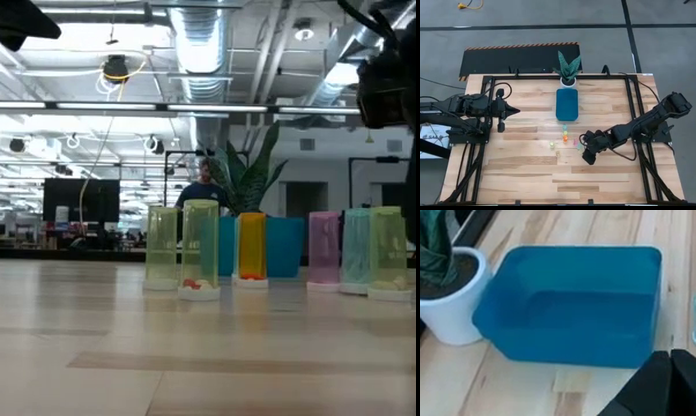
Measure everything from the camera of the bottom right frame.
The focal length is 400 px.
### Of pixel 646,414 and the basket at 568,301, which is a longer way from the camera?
basket at 568,301

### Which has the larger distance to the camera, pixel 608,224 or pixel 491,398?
pixel 608,224

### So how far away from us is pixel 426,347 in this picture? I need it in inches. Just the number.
20.1

